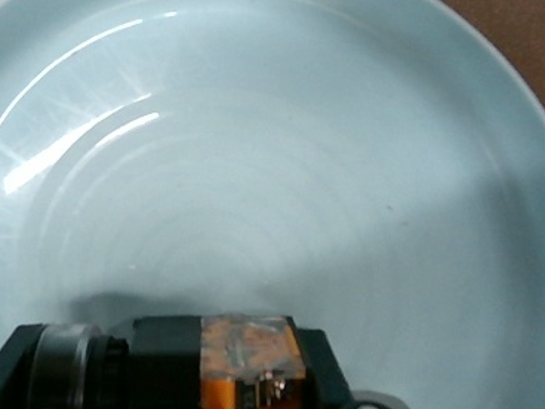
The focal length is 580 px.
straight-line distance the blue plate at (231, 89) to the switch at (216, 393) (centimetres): 8
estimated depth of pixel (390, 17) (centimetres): 14
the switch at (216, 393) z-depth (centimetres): 13
